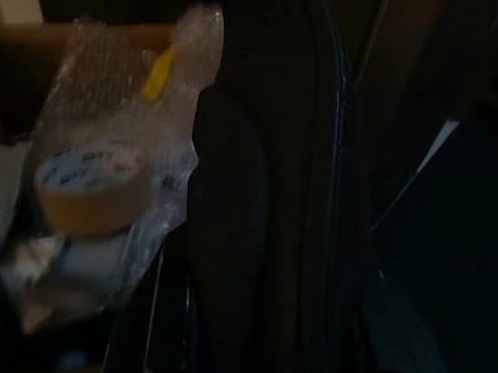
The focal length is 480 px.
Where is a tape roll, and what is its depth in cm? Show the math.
Pixel: (95, 184)
Edges: (41, 203), (149, 175)
Size in the image = √((149 − 41)² + (203 − 175)²) = 112 px
Physical size ≈ 6.7 cm
Distance from the camera = focal length × physical size ÷ size in the image = 480 × 6.7 ÷ 112 = 28.7 cm
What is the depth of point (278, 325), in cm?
7.0
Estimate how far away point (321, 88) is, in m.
0.085
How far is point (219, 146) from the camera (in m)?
0.085
